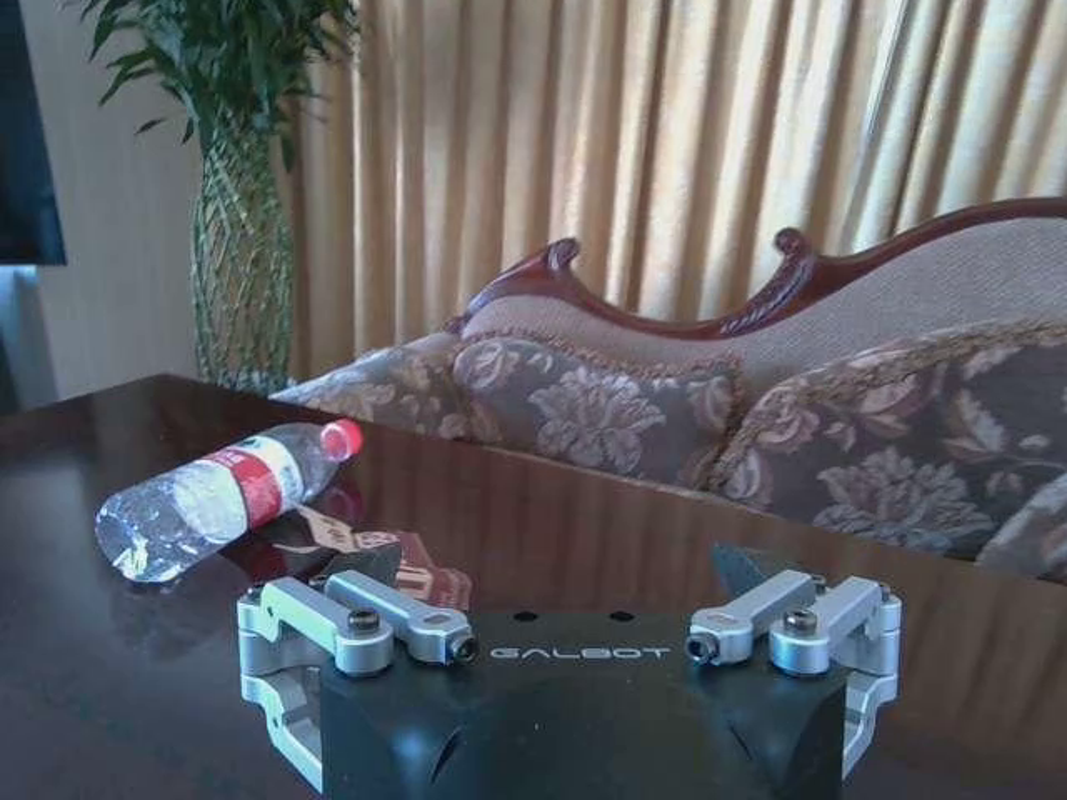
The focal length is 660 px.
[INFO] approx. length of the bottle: 20 centimetres.
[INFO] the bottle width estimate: 6 centimetres.
